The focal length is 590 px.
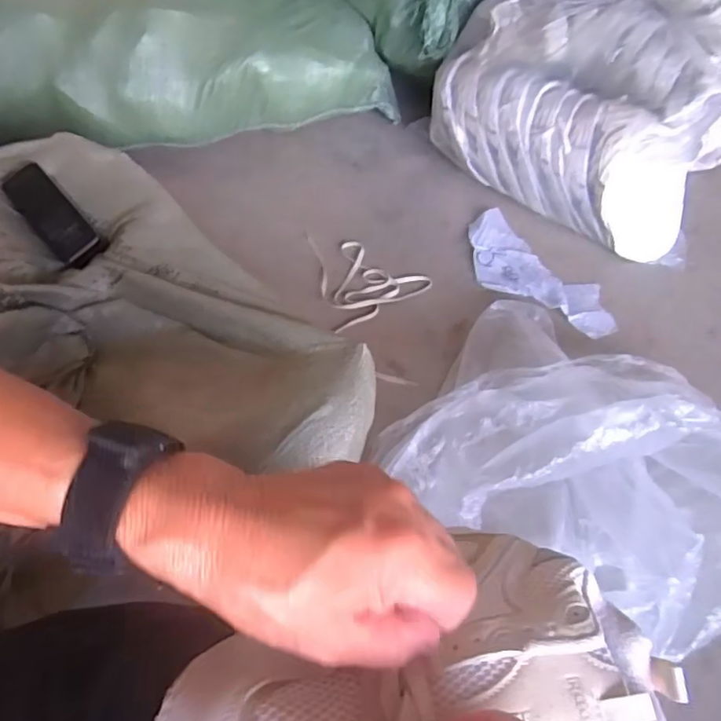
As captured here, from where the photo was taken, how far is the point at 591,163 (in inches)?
34.40

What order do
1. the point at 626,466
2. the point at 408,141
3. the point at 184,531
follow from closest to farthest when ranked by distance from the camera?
the point at 184,531, the point at 626,466, the point at 408,141

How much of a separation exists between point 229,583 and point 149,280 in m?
0.558

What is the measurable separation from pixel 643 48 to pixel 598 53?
60mm

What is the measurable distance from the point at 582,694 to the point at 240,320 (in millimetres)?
513

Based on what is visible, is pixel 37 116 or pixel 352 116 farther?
pixel 352 116

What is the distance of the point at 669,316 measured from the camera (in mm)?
871

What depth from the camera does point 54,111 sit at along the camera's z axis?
41.84 inches

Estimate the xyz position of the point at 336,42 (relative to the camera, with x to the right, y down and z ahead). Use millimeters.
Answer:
(-44, -587, 1095)

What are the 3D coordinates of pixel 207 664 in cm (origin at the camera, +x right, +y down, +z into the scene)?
(-6.4, 12.8, 25.0)

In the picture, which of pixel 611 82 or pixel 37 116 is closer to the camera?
pixel 611 82

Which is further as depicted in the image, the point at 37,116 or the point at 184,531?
the point at 37,116

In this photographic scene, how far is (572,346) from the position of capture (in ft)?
2.853

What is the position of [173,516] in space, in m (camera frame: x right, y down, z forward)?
(-0.066, 0.055, 0.209)

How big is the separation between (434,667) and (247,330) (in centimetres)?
47.0

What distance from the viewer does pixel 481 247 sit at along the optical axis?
0.986m

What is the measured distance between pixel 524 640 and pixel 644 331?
71.6 centimetres

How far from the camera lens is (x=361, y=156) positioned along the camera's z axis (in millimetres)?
1164

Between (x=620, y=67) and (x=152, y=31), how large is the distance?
772 millimetres

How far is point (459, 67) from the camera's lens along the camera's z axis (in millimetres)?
1012

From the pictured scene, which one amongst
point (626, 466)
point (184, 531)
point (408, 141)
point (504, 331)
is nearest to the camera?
point (184, 531)

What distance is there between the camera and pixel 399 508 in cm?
22.7

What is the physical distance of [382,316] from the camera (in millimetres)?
913
